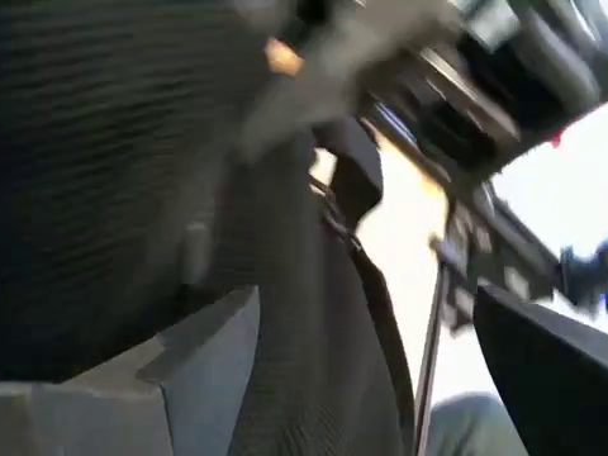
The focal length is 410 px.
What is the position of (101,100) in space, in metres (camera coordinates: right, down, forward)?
(-0.039, -0.025, 0.081)

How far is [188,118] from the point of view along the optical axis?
9.2 centimetres

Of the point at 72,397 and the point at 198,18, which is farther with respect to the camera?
the point at 198,18

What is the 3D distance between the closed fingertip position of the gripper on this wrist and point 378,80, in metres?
0.08

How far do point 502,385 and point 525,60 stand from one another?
0.394 ft

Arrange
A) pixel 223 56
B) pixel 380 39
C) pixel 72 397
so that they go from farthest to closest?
1. pixel 380 39
2. pixel 223 56
3. pixel 72 397

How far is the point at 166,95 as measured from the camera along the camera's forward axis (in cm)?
8.8

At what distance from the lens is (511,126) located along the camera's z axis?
16.4 centimetres

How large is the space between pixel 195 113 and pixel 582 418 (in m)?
0.10

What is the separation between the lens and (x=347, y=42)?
13.2cm

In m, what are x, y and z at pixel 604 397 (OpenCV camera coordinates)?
(0.047, 0.026, 0.061)

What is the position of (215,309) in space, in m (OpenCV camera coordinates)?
(-0.020, 0.018, 0.093)

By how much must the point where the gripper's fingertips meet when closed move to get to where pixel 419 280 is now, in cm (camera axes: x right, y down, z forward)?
(10.8, 3.5, 32.0)

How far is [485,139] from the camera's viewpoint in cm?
17.3

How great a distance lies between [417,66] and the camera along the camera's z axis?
14.6 centimetres

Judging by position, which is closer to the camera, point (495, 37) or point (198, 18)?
point (198, 18)

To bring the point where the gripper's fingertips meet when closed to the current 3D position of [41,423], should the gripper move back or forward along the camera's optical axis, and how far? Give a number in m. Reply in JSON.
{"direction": "back", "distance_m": 0.067}

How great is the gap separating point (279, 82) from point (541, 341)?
0.299ft

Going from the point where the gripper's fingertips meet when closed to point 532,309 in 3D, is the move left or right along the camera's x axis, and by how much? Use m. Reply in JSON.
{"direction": "right", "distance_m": 0.034}

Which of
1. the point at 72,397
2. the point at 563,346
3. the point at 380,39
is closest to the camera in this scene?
the point at 72,397

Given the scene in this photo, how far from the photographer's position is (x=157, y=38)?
0.09 meters

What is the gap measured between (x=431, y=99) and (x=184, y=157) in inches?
4.68

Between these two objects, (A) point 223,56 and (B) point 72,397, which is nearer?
(B) point 72,397

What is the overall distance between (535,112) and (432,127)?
4.1 cm

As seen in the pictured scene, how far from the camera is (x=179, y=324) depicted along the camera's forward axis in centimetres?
7.8

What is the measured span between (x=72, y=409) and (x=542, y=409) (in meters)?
0.08

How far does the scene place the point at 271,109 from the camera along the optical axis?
11.8 cm
